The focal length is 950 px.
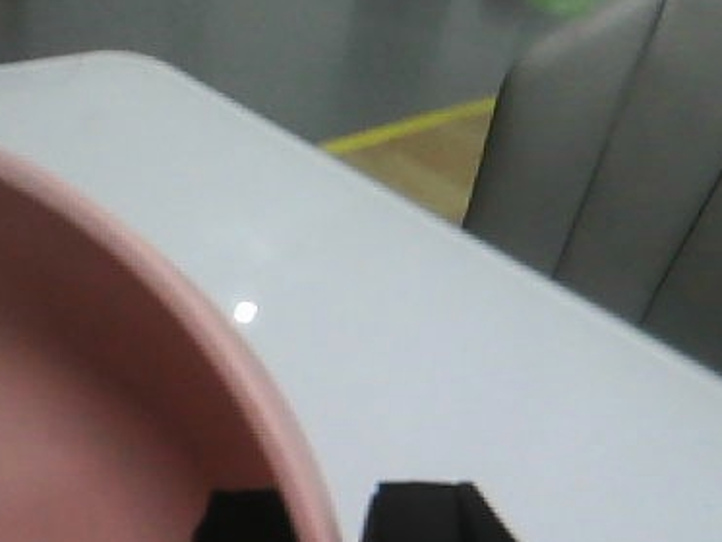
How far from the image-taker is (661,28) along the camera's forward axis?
40.88 inches

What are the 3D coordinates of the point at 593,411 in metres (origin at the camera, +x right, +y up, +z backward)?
(0.132, -0.080, -0.548)

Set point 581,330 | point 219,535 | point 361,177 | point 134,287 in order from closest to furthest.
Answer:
point 219,535 < point 134,287 < point 581,330 < point 361,177

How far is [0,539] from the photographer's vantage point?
151mm

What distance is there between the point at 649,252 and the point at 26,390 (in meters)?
1.020

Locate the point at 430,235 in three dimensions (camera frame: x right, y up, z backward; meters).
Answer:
(0.050, 0.025, -0.682)

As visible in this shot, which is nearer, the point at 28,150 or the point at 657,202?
the point at 28,150

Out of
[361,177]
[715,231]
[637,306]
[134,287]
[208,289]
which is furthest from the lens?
[637,306]

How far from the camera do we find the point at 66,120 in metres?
0.700

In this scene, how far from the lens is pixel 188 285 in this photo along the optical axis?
104 millimetres

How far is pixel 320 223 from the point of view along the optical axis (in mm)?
659

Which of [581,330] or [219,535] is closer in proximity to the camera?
[219,535]

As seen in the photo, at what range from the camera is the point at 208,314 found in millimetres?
101

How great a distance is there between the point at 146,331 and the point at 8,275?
22 mm

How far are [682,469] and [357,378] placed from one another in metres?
0.182

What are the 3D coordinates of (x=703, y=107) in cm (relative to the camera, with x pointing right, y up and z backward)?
(36.4, 17.3, -104.2)

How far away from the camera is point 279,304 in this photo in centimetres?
56.5

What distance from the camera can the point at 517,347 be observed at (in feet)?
1.924

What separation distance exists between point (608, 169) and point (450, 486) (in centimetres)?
101.6

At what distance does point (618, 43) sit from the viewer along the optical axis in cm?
103.6

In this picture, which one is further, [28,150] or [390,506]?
[28,150]

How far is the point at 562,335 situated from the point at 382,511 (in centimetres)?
52.5

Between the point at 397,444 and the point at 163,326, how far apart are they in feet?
1.211
